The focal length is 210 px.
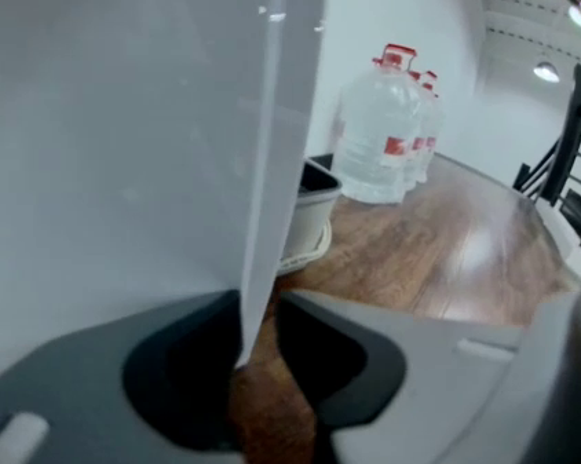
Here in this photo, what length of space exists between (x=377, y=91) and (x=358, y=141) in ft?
0.57

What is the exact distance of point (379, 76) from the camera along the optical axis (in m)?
0.55

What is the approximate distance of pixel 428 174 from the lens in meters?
1.25

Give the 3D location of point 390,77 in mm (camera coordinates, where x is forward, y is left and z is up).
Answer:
(539, -347, 466)

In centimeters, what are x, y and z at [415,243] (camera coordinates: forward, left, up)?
(60.0, -36.8, -4.2)

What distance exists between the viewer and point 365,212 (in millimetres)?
671

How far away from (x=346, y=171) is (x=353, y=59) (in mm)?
414

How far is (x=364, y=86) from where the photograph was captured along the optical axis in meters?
0.58

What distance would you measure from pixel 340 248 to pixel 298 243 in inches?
7.69

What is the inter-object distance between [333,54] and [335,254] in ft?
2.02

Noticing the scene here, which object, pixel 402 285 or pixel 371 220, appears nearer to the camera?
pixel 402 285

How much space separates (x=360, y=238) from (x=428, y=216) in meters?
0.41

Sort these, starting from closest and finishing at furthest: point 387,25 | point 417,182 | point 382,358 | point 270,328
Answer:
point 382,358 → point 270,328 → point 387,25 → point 417,182

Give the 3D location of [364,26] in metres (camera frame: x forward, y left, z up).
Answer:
(0.534, -0.322, 0.716)

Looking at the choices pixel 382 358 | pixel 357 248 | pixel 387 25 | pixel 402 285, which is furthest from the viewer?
pixel 387 25

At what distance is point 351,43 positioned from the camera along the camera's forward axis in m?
0.55

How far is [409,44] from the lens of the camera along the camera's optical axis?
760 mm

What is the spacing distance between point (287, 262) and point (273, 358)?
0.497 feet

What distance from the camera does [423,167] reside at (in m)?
1.02

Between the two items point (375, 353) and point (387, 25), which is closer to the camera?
point (375, 353)

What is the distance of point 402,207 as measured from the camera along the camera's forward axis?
76.9 centimetres

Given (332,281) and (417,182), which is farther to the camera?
(417,182)

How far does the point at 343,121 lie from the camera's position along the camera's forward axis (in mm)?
679
